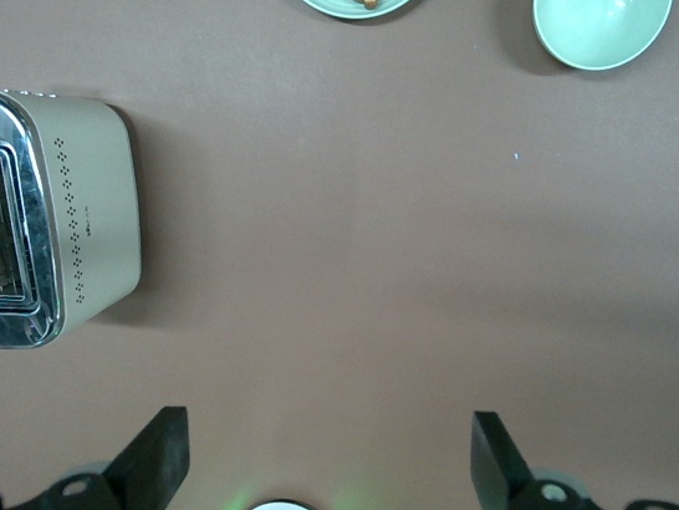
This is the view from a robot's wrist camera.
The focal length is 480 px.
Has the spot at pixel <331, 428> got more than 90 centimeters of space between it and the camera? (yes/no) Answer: No.
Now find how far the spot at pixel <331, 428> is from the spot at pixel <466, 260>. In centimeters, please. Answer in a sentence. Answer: The actual distance between the spot at pixel <466, 260> and the spot at pixel <331, 428> is close to 30.3 centimeters.
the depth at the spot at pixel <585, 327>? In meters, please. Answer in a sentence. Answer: The camera sees the spot at pixel <585, 327> at a depth of 0.603 meters.
